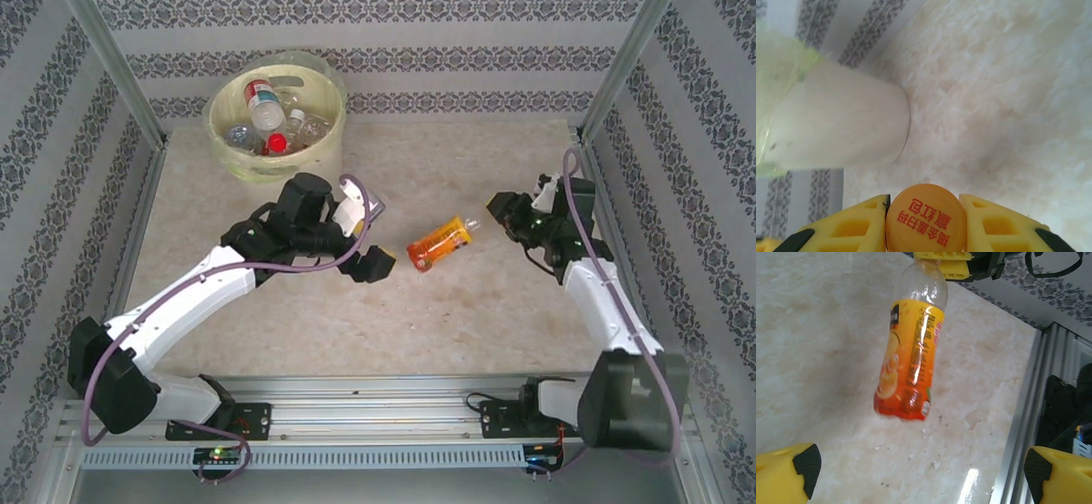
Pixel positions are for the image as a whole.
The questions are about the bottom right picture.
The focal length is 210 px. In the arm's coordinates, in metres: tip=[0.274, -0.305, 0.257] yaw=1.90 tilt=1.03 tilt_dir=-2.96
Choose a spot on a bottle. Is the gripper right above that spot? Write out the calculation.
Bottle: pixel (910, 359)
Spot straight below the gripper: (878, 490)
Error right in the image ~ 0.004 m
Error up in the image ~ 0.102 m
Image right, in the arm's axes = (cos(yaw), sin(yaw)) = (cos(1.90), sin(1.90)) = (-0.323, 0.946)
Image up, in the arm's axes = (-sin(yaw), cos(yaw)) = (-0.946, -0.323)
Move = error right * image right + error up * image up = 0.004 * (-0.323, 0.946) + 0.102 * (-0.946, -0.323) = (-0.098, -0.029) m
Target = tip + move = (0.274, -0.305) + (-0.098, -0.029) = (0.176, -0.334) m
Length of the move = sqrt((-0.098)**2 + (-0.029)**2) = 0.102 m
Lined up (within 0.02 m)? 0.102 >= 0.02, so no
